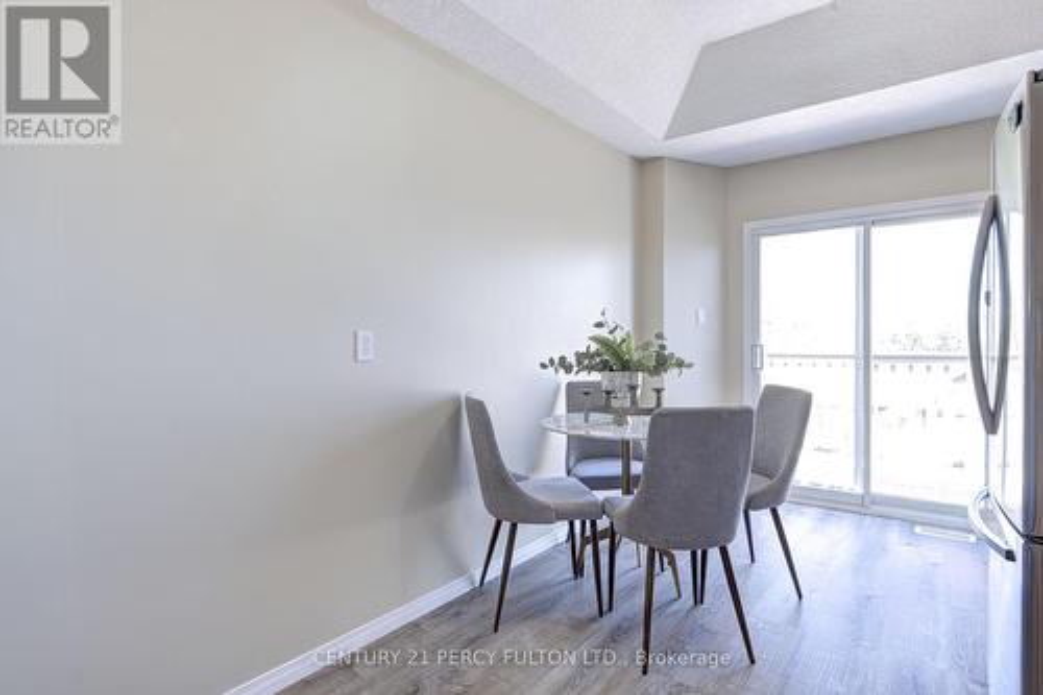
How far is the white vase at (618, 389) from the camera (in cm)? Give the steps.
Opposite edges: (600, 381), (641, 381)
Actual size ≈ 19.9 cm
Size in pixels = 641 − 600 = 41 px
Focal length ≈ 560 px
Distance from the camera = focal length × actual size / size in pixels = 560 × 19.9 / 41 = 271.8 cm
